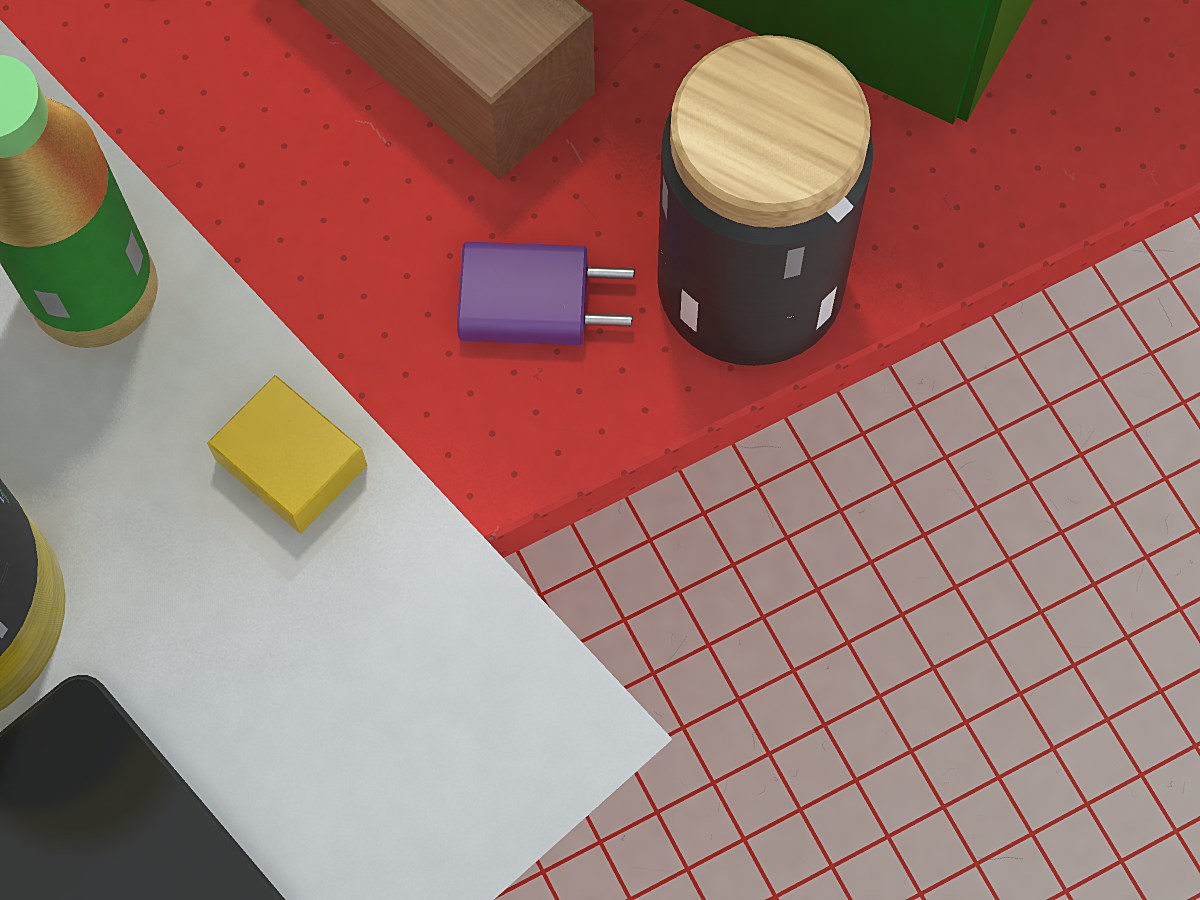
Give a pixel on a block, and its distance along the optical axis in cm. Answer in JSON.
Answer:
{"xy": [287, 454], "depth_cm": 78.9}

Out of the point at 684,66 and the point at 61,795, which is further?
the point at 684,66

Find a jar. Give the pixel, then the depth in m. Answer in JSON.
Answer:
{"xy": [761, 198], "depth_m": 0.703}

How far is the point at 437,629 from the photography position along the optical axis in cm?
78.6

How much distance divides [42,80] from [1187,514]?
92.5 cm

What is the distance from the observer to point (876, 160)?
84.9 centimetres

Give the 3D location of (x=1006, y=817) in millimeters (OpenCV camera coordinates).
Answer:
(265, 240, 1455)

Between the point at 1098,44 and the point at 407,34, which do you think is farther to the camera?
the point at 1098,44

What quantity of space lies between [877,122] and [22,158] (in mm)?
325

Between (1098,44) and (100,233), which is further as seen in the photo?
(1098,44)

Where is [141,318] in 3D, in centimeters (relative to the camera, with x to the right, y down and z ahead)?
(-17.0, -4.9, 82.6)

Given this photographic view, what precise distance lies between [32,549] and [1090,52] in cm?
44.0

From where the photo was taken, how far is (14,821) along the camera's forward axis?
755 millimetres

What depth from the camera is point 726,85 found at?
717mm

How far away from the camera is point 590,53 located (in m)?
0.829

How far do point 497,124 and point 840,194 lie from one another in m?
0.154

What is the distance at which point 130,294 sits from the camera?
31.74 inches

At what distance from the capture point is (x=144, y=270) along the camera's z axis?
811 millimetres

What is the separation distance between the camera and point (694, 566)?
1518mm
